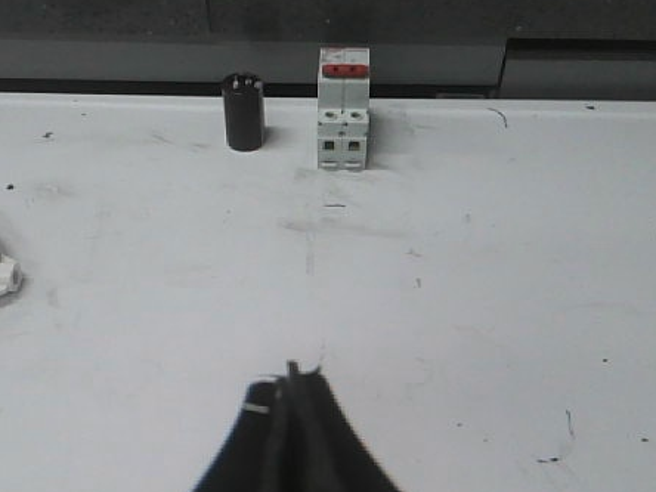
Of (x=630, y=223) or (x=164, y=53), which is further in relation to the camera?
(x=164, y=53)

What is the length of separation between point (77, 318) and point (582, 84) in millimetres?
417

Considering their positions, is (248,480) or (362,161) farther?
(362,161)

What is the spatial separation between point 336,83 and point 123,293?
0.196 meters

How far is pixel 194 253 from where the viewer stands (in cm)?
46.4

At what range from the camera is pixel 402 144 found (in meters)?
0.548

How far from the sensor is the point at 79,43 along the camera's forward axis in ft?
1.866

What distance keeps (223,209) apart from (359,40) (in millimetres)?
170

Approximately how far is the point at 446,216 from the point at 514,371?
0.126 meters

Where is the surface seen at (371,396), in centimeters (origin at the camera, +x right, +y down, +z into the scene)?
(2.3, 8.0, 38.8)

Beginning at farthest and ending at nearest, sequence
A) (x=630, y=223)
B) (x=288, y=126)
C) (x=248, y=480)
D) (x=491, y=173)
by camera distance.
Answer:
1. (x=288, y=126)
2. (x=491, y=173)
3. (x=630, y=223)
4. (x=248, y=480)

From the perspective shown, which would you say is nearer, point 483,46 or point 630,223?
point 630,223

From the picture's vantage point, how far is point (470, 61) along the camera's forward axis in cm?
57.4

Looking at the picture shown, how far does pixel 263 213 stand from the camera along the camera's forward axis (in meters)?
0.492

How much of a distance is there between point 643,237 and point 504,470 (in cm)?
20.0

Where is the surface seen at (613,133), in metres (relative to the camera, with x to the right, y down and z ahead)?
(0.210, -0.083, 0.557)

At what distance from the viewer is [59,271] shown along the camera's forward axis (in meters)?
0.452

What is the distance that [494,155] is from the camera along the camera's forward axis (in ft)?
1.765

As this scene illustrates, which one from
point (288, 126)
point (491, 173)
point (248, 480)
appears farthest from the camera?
point (288, 126)

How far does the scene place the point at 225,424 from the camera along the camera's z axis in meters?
0.375

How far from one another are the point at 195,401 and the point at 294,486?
0.308m

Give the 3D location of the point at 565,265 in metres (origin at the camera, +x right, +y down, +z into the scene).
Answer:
(0.145, 0.012, 0.459)

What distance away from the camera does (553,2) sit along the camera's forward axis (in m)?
0.521
